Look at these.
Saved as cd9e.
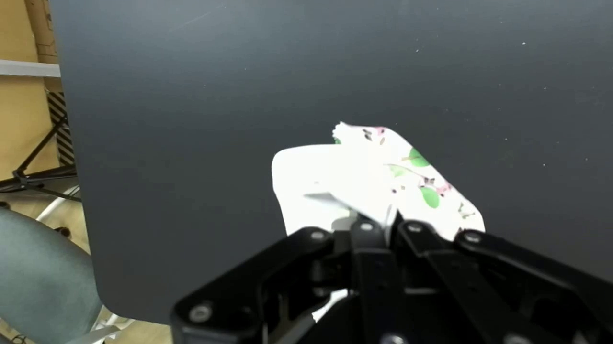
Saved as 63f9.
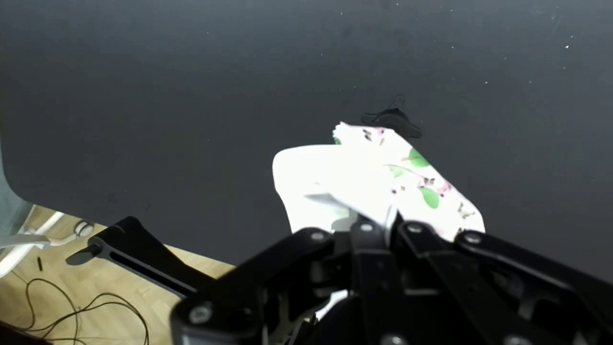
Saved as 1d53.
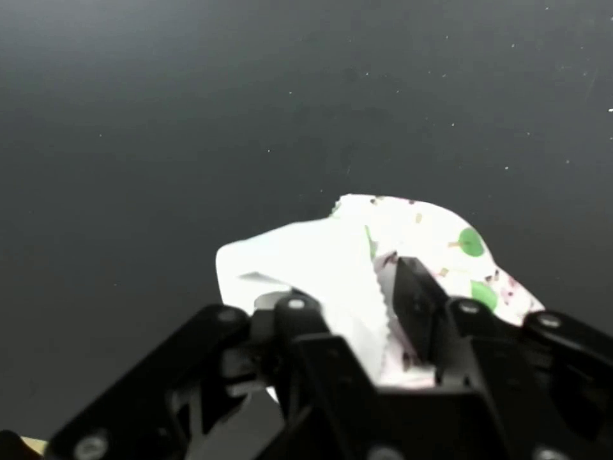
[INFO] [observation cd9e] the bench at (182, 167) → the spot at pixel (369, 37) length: 353 millimeters.
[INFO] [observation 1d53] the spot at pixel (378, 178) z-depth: 412 millimeters.
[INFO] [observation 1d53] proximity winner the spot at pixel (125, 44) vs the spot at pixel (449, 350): The spot at pixel (449, 350).
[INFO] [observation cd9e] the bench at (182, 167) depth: 578 millimeters.
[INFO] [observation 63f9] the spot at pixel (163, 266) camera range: 364 millimeters.
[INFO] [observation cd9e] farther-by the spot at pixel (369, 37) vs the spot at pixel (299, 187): 297 millimeters.
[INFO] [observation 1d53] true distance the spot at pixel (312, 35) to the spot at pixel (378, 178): 133 millimeters.
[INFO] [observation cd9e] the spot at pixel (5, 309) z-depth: 1255 millimeters.
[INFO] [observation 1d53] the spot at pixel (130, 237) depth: 445 millimeters.
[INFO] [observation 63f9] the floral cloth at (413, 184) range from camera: 162 millimeters.
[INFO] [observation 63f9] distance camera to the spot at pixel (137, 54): 510 millimeters.
